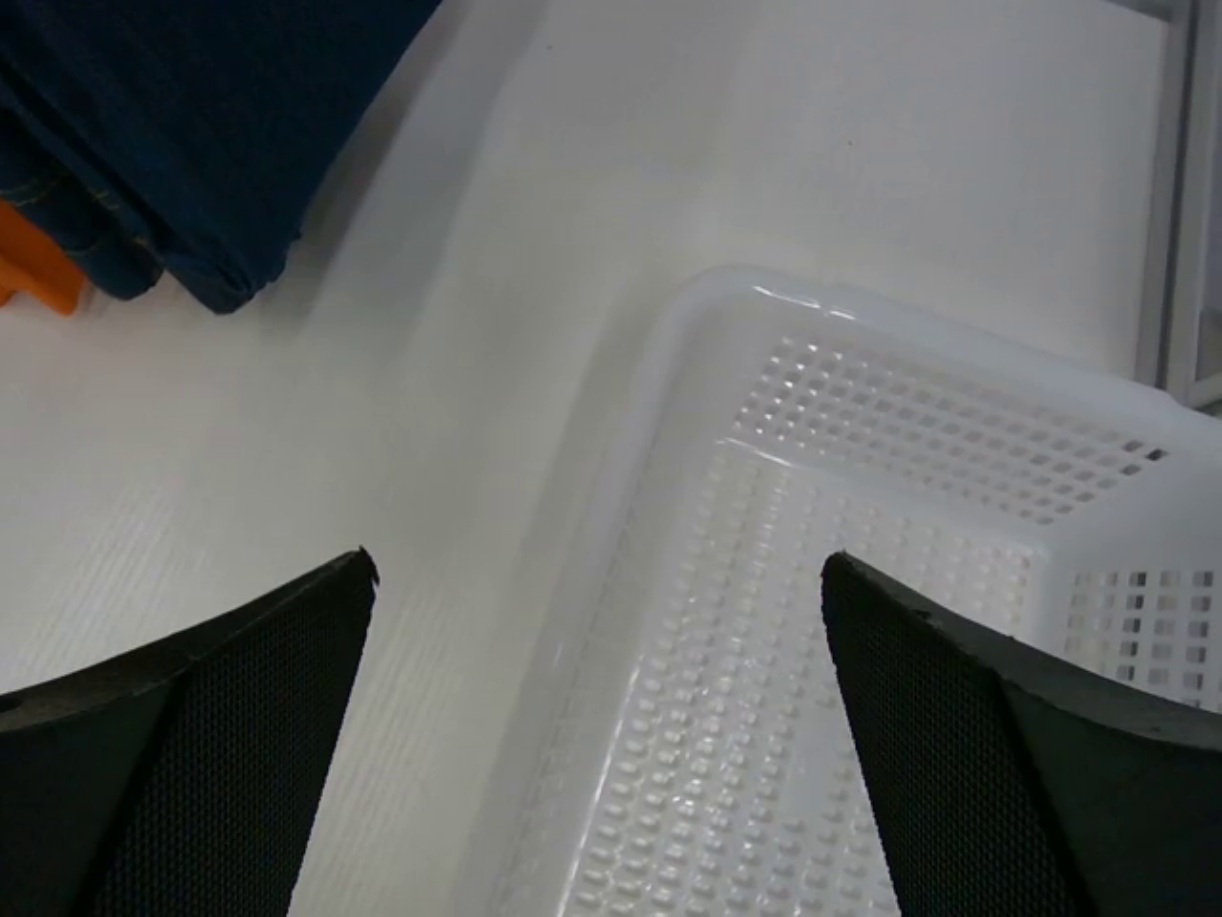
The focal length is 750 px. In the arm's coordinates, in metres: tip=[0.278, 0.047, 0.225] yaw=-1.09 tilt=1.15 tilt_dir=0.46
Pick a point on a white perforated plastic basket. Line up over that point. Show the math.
White perforated plastic basket: pixel (764, 669)
Going straight down, the gripper lands at: (573, 613)
Gap right in the picture: about 0.094 m
Gap up in the picture: about -0.017 m
Picture right, in the arm's axes = (cos(yaw), sin(yaw)) = (cos(-1.09), sin(-1.09)) = (0.462, -0.887)
Picture up, in the arm's axes = (-sin(yaw), cos(yaw)) = (0.887, 0.462)
Move = gap right * picture right + gap up * picture up = 0.094 * (0.462, -0.887) + (-0.017) * (0.887, 0.462) = (0.028, -0.091) m
Goal = tip + move = (0.278, 0.047) + (0.028, -0.091) = (0.306, -0.044) m
Distance to move = sqrt(0.028^2 + (-0.091)^2) = 0.095 m
Lined up to begin with (within 0.02 m)? 0.095 >= 0.02, so no
